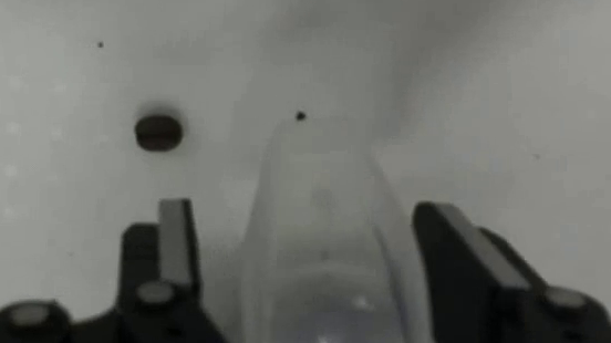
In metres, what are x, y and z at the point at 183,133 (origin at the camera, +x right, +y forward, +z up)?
(-0.030, 0.200, 0.009)

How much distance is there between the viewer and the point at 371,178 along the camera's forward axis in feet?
0.642

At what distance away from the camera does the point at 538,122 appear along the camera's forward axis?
20.7 cm

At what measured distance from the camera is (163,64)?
197mm

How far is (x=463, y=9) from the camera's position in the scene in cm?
19.8

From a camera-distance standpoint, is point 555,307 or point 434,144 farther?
point 434,144

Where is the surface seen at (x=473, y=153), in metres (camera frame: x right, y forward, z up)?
(0.039, 0.208, 0.004)

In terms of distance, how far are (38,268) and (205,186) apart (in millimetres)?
51

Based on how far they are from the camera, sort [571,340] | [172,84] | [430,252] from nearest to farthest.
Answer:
1. [571,340]
2. [430,252]
3. [172,84]

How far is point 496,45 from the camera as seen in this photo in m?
0.201

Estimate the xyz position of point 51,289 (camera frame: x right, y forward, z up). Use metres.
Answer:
(-0.068, 0.210, -0.032)

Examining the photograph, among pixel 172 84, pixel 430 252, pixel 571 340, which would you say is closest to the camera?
pixel 571 340

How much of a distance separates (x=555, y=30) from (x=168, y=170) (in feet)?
0.316

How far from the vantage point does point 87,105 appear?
0.650 feet

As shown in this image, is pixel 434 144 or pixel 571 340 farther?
pixel 434 144

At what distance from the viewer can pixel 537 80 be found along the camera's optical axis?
0.204 m

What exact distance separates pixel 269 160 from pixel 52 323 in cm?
9.6

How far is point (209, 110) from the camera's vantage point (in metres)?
0.200

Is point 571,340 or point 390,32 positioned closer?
point 571,340

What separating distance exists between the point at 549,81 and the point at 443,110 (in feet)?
0.081

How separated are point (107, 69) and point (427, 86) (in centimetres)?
7.7

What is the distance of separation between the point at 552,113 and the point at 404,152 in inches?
1.37

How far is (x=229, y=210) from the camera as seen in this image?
20.7cm
